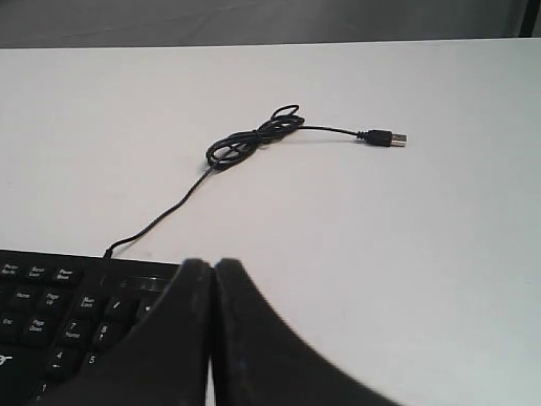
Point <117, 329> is 42 millimeters above the work surface.
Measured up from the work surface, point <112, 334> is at 42 millimeters.
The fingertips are 149 millimeters off the work surface.
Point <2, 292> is 41 millimeters above the work surface.
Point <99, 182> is 0 millimeters above the work surface.
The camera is 247 millimeters above the work surface.
